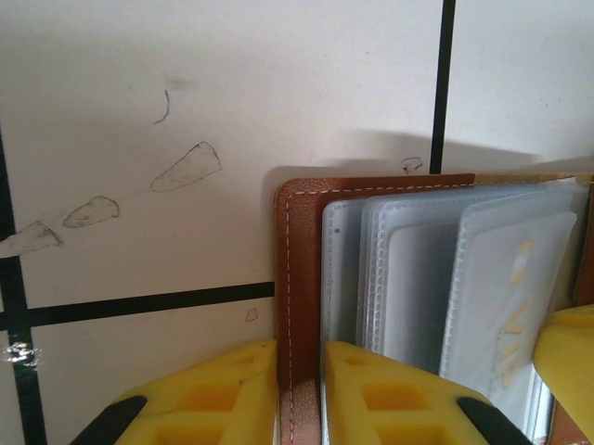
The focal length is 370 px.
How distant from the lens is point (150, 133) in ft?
0.24

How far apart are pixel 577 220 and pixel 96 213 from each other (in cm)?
14.2

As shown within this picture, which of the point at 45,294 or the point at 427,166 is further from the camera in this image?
the point at 427,166

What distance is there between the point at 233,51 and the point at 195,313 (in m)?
0.06

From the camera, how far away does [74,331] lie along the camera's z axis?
3.03 inches

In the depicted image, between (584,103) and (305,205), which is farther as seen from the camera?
(584,103)

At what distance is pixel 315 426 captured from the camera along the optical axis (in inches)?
3.91

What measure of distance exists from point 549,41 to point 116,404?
14.1 centimetres

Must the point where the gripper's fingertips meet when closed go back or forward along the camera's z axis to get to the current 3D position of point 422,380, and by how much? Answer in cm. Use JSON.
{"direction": "back", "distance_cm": 2.4}

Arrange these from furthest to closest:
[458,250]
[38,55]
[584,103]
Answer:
[584,103] > [458,250] > [38,55]

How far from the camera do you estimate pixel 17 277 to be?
0.234 ft

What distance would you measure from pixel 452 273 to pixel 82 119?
0.09 metres

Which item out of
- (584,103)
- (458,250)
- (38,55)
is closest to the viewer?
(38,55)

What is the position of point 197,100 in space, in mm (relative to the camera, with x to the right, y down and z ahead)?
(-20, -26, 76)

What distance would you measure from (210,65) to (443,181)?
66mm

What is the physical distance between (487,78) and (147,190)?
0.307 ft

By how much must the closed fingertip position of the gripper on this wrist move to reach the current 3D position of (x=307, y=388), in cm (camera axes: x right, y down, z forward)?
(0.2, 0.9, 0.2)

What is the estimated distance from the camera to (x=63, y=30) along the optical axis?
66 millimetres

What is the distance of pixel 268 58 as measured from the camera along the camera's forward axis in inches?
3.13

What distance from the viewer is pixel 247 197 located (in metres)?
0.08

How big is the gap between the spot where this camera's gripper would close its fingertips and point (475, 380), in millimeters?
51

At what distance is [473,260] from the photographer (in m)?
0.09

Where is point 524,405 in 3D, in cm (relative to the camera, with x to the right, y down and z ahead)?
(7.5, 5.9, 11.9)

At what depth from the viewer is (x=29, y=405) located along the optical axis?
3.02 inches

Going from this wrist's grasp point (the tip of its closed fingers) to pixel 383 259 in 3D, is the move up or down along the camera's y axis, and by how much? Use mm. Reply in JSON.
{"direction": "up", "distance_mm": 26}

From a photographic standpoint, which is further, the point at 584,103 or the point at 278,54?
the point at 584,103

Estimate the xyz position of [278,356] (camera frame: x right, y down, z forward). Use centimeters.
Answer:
(-0.4, 3.3, 9.2)
